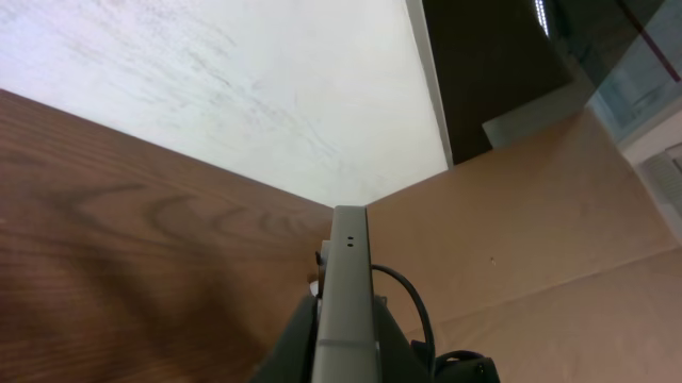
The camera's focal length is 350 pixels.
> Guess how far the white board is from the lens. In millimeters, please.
498 millimetres.
